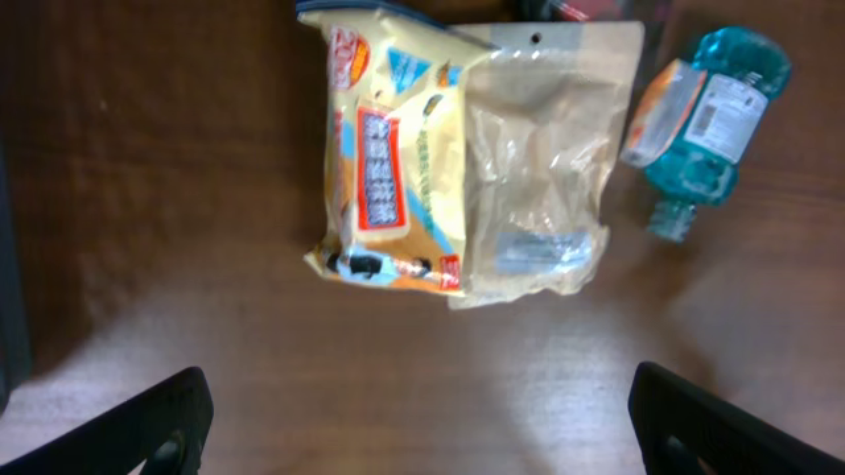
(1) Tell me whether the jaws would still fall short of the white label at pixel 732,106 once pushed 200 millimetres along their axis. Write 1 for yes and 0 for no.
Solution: 1
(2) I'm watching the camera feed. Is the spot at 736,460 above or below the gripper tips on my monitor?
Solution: Below.
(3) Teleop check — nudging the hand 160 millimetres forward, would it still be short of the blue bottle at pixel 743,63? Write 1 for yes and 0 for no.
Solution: 1
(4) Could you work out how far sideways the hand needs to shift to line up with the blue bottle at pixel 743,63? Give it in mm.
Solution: 259 millimetres right.
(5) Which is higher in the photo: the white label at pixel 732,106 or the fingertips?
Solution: The white label at pixel 732,106.
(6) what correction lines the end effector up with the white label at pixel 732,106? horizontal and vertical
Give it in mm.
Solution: 253 millimetres right, then 16 millimetres up.
